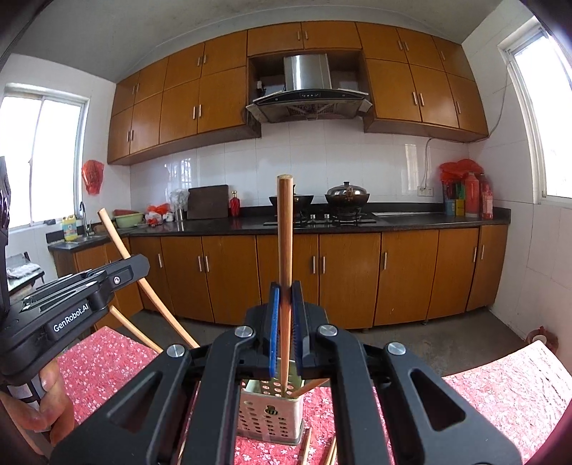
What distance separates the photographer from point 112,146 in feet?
5.242

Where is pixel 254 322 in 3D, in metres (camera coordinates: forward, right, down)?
(0.083, -0.012, 0.036)

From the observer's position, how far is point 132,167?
1.994m

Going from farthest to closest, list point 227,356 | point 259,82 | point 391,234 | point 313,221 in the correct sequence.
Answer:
point 259,82, point 313,221, point 391,234, point 227,356

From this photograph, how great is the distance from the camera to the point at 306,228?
4.096 ft

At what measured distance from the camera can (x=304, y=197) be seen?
4.586 feet

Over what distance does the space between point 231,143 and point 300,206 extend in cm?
90.5

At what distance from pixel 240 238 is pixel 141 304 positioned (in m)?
1.190

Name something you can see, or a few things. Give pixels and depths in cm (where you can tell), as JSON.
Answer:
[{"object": "red floral tablecloth", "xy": [501, 393]}, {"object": "range hood", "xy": [307, 93], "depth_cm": 120.8}]

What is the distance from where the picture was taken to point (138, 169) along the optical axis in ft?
6.506

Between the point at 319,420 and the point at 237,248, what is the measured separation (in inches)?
45.35

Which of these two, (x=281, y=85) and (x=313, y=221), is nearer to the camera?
(x=313, y=221)

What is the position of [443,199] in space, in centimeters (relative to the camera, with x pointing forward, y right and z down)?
(156.2, 138.1, -28.9)

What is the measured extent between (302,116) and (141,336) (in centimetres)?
174.1

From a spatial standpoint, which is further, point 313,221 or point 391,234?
point 313,221

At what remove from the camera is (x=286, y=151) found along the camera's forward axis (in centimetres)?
172.6

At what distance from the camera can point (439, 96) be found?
1.121 metres

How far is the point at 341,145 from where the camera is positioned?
165.0 cm
